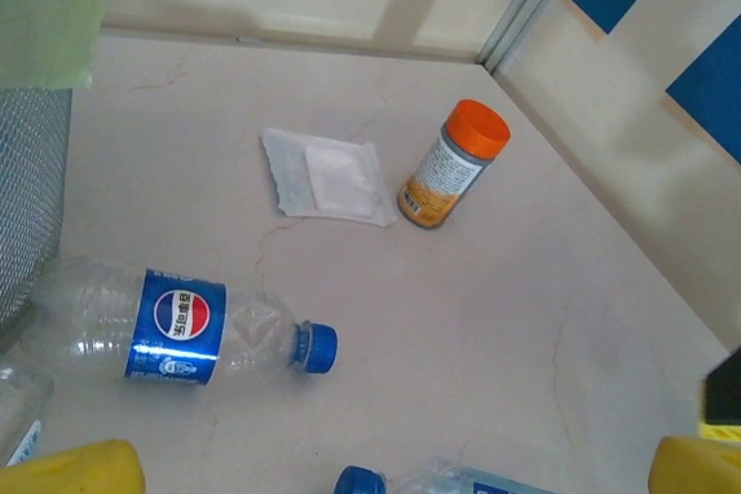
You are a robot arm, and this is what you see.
<question>What would you say the width of the blue-capped bottle seen at 117,321 is?</question>
<answer>The blue-capped bottle seen at 117,321 is approximately 5.3 cm in width.</answer>
<question>What distance is the blue-capped bottle seen at 117,321 from the camera at?</question>
<answer>The distance from the camera to the blue-capped bottle seen at 117,321 comes out to 24.0 cm.</answer>
<question>So how long's the blue-capped bottle seen at 117,321?</question>
<answer>The estimated length of the blue-capped bottle seen at 117,321 is 15.2 cm.</answer>
